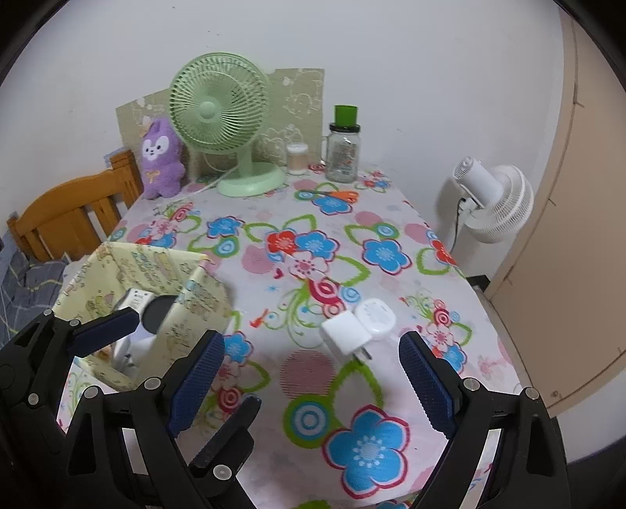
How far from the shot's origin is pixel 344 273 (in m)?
0.340

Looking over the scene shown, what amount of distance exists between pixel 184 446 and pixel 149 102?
751mm

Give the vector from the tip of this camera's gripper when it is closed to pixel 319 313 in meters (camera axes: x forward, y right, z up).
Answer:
(0.164, 0.009, -0.018)

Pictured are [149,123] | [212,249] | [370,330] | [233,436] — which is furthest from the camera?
[149,123]

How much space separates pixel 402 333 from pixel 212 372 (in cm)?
23.6

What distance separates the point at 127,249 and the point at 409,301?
14.76 inches

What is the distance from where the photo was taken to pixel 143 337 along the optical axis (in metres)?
0.218

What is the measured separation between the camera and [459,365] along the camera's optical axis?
0.231m

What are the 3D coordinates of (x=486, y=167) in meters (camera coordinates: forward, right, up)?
(0.682, 0.670, 0.384)

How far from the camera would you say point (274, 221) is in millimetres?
435

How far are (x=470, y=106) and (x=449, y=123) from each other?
11.2cm

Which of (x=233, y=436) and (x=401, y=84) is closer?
(x=233, y=436)

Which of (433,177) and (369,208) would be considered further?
(433,177)

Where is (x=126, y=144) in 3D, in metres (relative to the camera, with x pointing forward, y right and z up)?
(0.487, -0.549, 0.368)

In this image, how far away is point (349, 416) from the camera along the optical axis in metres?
0.203

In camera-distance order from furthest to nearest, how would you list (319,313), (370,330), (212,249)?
(212,249)
(319,313)
(370,330)

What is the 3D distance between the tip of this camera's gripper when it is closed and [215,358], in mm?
54

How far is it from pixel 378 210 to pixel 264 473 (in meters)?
0.467

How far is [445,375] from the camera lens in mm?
74

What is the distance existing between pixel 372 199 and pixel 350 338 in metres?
0.353

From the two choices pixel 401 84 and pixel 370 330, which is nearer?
pixel 370 330

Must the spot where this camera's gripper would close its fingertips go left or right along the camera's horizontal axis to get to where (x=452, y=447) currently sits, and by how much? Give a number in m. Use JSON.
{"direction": "right", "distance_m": 0.037}

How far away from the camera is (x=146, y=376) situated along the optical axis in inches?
5.40

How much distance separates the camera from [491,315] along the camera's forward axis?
1099mm

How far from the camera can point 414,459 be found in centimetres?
16.3

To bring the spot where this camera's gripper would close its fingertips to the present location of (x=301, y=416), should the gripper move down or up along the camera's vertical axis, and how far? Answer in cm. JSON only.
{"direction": "down", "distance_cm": 10.8}

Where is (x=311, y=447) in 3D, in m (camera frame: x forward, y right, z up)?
(0.181, 0.000, -0.168)
